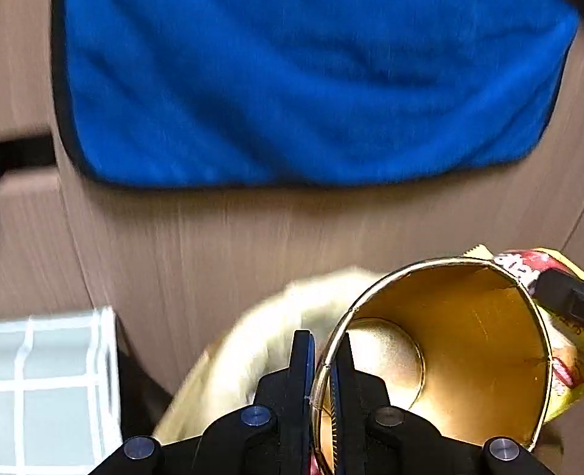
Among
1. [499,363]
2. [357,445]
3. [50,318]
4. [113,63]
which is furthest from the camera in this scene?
[50,318]

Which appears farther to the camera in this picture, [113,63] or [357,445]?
[113,63]

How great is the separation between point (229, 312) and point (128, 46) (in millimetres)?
189

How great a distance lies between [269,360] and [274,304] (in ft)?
0.128

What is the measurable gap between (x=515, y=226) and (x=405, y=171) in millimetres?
203

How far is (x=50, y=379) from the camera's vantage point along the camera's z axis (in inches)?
6.65

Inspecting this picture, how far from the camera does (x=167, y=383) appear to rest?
28.5 centimetres

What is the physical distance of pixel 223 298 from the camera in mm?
254

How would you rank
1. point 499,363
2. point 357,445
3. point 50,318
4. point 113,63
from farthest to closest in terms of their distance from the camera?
1. point 50,318
2. point 113,63
3. point 499,363
4. point 357,445

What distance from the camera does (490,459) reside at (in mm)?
58

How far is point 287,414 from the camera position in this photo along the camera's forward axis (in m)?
0.080

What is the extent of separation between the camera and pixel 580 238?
285 mm

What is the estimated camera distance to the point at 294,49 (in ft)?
0.528

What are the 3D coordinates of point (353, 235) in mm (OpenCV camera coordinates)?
(44, -2, 264)

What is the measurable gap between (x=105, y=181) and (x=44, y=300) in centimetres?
10.3

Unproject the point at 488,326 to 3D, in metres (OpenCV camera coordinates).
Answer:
(0.070, 0.032, 0.118)

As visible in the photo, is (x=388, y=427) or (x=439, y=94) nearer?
(x=388, y=427)

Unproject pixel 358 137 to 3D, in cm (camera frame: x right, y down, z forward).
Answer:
(3.7, -5.6, 20.3)

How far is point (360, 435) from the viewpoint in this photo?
7.5 centimetres

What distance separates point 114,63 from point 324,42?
98 mm

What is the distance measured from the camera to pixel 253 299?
0.865 feet

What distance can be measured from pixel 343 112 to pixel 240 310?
15.5 centimetres
